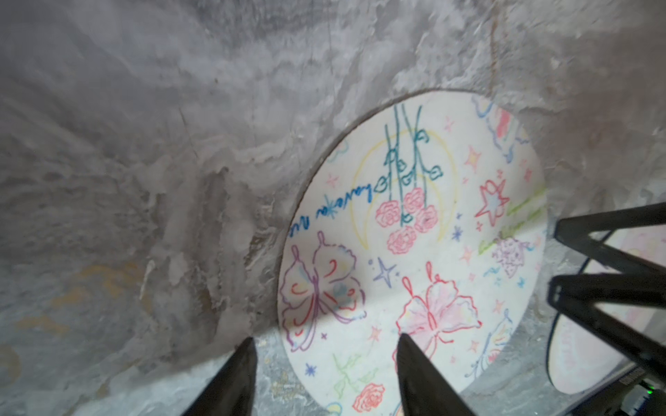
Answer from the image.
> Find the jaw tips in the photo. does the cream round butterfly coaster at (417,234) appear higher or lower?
higher
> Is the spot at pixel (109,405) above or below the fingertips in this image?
below
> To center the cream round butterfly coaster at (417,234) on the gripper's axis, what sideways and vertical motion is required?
right 0.045m, then up 0.025m
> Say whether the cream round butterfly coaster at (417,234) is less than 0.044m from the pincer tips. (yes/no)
no
